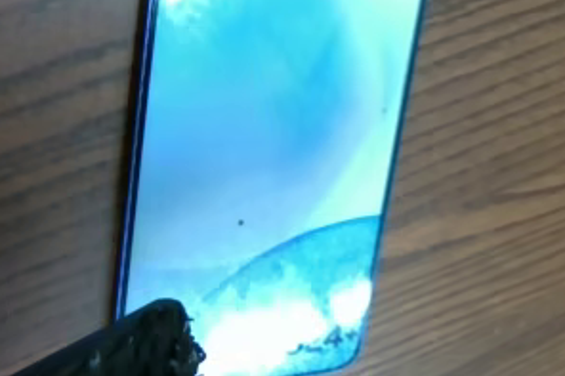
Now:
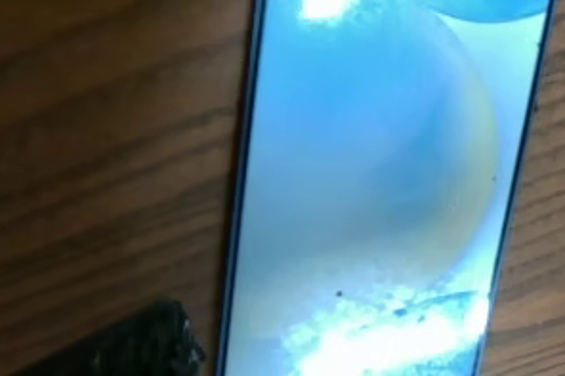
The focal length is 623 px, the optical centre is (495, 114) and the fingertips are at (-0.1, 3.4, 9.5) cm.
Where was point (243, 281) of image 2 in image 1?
[145, 214]
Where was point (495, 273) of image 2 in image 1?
[385, 202]
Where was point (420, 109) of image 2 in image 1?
[316, 47]
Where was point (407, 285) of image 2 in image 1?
[304, 215]
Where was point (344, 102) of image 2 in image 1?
[244, 37]
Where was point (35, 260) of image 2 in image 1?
out of view
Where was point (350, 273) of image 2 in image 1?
[249, 208]
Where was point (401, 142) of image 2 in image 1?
[298, 77]
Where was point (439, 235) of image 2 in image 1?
[334, 165]
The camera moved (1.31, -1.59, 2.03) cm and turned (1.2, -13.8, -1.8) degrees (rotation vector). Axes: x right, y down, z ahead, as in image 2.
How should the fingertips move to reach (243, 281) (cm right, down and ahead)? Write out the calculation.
Same point in image 1: (145, 214)
Lens distortion: small
With the camera's turn undone = (145, 214) rotated by (-1.2, 13.8, 1.8) degrees = (318, 209)
Disparity in x = 318 − 243 = 75 px
Pixels from centre = 318 − 495 = -177 px
Depth = (focal length × move right − pixels from centre × move ahead) ÷ disparity = (623 × 1.31 − (-177) × 2.03) ÷ 75 = (816.13 − (-359.31)) ÷ 75 = 1175.44 ÷ 75 = 15.7 cm
Right of the camera = (x − centre x) × depth ÷ focal length = (243 − 495) × 15.7 ÷ 623 = -6.4 cm
Down from the camera = (y − centre y) × depth ÷ focal length = (281 − 114) × 15.7 ÷ 623 = 4.2 cm
From the fingertips = (right, down, depth) − fingertips = (-6.4, 4.2, 15.7) − (-0.1, 3.4, 9.5) = (-6.3, 0.8, 6.2) cm
Would the fingertips close on that exact spot? no
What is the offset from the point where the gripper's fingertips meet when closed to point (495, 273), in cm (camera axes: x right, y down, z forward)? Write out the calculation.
Same point in image 1: (385, 202)
Lens distortion: small
With the camera's turn undone = (385, 202) rotated by (-1.2, 13.8, 1.8) degrees = (533, 213)
Disparity in y = 213 − 273 = -60 px
Pixels from centre = 213 − 114 = 99 px
Depth = (focal length × move down − pixels from centre × move ahead) ÷ disparity = (623 × (-1.59) − 99 × 2.03) ÷ (-60) = (-990.57 − 200.97) ÷ (-60) = -1191.54 ÷ (-60) = 19.9 cm
Right of the camera = (x − centre x) × depth ÷ focal length = (495 − 495) × 19.9 ÷ 623 = 0.0 cm
Down from the camera = (y − centre y) × depth ÷ focal length = (273 − 114) × 19.9 ÷ 623 = 5.1 cm
From the fingertips = (right, down, depth) − fingertips = (0.0, 5.1, 19.9) − (-0.1, 3.4, 9.5) = (0.1, 1.7, 10.4) cm
Would the fingertips close on that exact spot? no
